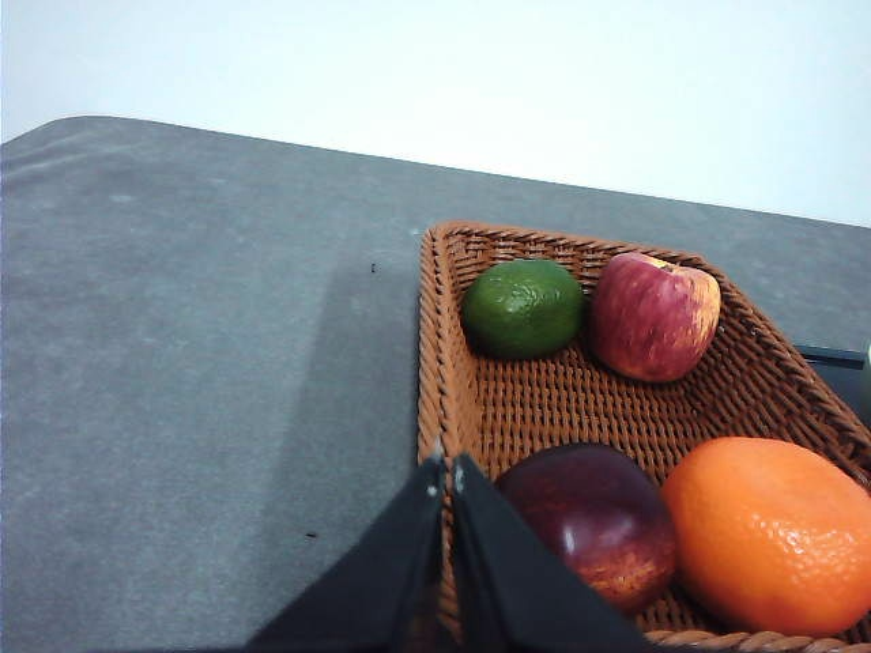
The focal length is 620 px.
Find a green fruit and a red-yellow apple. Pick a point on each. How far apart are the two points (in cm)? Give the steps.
Green fruit: pixel (524, 305), depth ≈ 33.7 cm
Red-yellow apple: pixel (655, 313), depth ≈ 33.3 cm
Difference in the image plane ≈ 7.0 cm
Depth difference = 33.7 - 33.3 = 0.4 cm
Total distance = √(difference in the image plane² + depth difference²) = √(7.0² + 0.4²) = 7.0 cm
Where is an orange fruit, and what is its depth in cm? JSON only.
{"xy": [772, 524], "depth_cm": 21.0}
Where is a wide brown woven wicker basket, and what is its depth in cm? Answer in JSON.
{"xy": [500, 411], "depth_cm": 32.6}
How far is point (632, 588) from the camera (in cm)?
19.4
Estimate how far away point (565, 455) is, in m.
0.22
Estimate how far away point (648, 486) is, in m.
0.21
